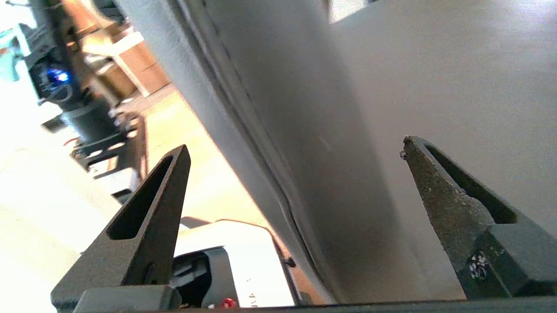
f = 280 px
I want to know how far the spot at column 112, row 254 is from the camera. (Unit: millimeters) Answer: 66
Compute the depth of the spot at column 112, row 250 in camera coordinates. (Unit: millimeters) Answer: 67
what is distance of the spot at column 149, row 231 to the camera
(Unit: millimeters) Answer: 74
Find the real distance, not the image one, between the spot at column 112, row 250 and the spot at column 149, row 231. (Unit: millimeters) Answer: 9
